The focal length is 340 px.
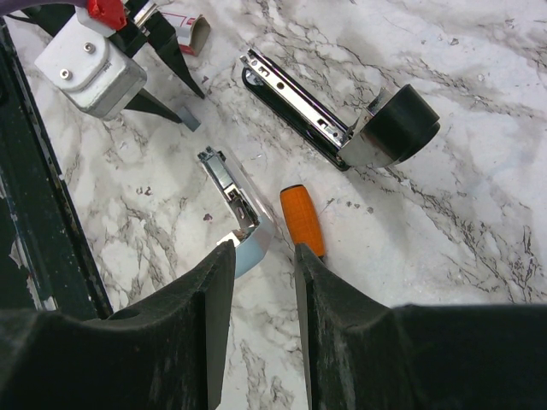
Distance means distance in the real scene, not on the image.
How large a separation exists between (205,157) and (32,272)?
26.1 centimetres

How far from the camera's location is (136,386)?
0.183 ft

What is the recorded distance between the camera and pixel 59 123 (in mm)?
418

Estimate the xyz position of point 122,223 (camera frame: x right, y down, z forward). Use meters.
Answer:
(-0.167, 0.017, 0.363)

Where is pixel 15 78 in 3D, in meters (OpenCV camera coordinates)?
(-0.360, -0.179, 0.457)

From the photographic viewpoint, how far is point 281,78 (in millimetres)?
306

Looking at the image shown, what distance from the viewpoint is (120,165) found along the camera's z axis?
0.378 metres

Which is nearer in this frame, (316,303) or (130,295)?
(316,303)

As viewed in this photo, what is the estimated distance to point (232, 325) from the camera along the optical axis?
1.007ft

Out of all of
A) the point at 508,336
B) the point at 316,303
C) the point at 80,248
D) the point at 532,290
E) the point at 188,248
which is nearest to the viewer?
the point at 508,336

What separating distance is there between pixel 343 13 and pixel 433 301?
281mm

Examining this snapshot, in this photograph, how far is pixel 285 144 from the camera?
32.3 cm

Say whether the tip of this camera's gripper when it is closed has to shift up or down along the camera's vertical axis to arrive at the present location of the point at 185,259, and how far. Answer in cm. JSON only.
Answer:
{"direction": "down", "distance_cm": 3.2}

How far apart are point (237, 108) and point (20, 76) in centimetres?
33.9

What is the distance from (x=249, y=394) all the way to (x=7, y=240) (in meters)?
0.348

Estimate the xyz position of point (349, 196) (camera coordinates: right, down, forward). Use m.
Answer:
(0.065, -0.010, 0.296)

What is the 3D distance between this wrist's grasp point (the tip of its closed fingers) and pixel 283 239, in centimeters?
15.9

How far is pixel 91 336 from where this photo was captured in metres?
0.042

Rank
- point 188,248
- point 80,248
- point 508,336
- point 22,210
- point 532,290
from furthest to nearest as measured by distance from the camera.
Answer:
1. point 22,210
2. point 80,248
3. point 188,248
4. point 532,290
5. point 508,336

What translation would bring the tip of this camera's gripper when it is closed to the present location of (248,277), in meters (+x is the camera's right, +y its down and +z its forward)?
(-0.020, 0.045, 0.162)

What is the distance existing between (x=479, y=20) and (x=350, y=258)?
0.776 feet

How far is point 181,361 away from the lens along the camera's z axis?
70mm

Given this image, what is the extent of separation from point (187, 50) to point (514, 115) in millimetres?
324

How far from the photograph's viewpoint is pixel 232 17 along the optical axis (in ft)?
1.208

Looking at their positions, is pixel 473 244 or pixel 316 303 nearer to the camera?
pixel 316 303

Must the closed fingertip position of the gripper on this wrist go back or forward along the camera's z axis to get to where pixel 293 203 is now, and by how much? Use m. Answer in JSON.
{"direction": "forward", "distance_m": 0.133}

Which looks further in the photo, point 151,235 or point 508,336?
point 151,235
